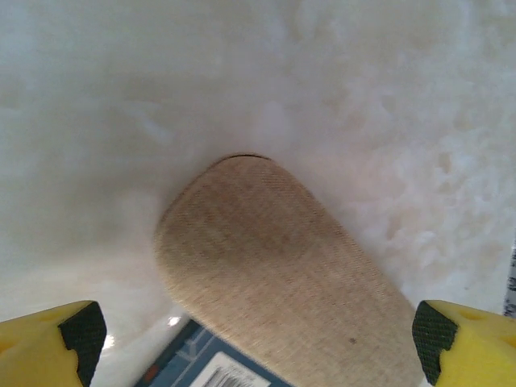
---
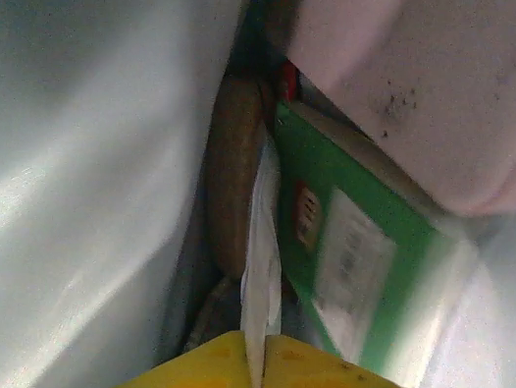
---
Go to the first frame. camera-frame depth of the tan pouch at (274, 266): 138 mm.
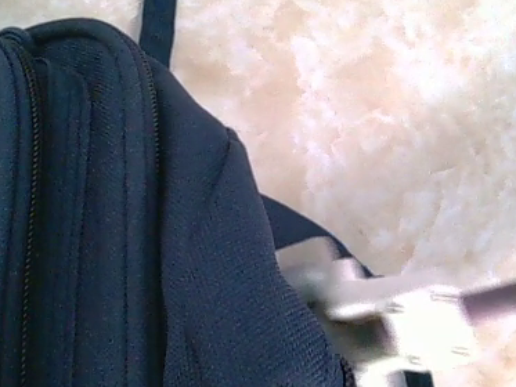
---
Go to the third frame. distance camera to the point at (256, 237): 110 mm.
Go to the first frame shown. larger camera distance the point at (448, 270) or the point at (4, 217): The point at (448, 270).
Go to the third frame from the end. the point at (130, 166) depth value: 116 mm.
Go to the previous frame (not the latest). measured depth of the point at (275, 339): 84 mm.
